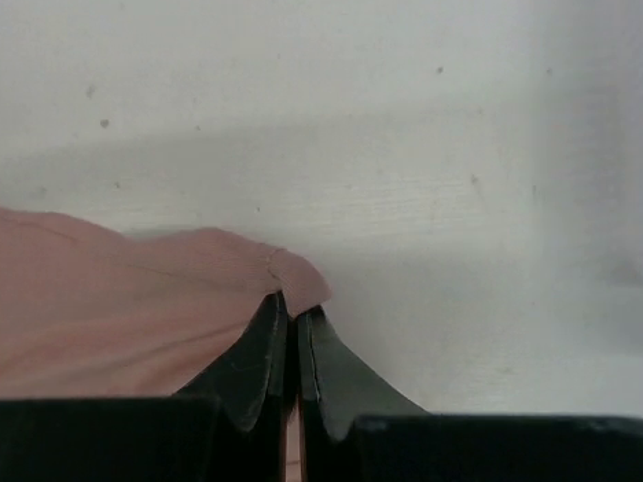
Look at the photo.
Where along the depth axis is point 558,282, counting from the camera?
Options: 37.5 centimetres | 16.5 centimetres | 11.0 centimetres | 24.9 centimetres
37.5 centimetres
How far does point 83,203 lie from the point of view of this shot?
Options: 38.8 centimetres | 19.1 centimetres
38.8 centimetres
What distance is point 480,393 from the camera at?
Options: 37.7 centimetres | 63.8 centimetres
37.7 centimetres
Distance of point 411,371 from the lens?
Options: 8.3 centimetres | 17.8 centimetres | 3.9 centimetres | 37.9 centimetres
37.9 centimetres
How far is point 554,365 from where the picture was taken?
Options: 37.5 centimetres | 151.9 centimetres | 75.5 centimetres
37.5 centimetres
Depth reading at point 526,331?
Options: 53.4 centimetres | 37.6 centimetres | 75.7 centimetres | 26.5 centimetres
37.6 centimetres
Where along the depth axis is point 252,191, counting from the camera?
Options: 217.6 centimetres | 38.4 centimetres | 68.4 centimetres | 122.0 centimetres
38.4 centimetres
